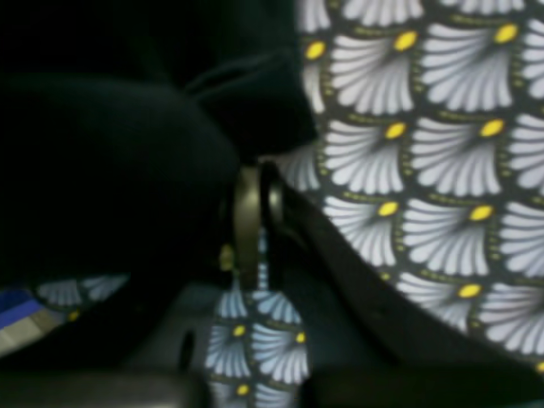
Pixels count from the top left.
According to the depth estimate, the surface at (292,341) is 13.2 centimeters from the camera.
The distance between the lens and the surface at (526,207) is 10.2 centimeters.
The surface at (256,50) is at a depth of 10.2 centimeters.
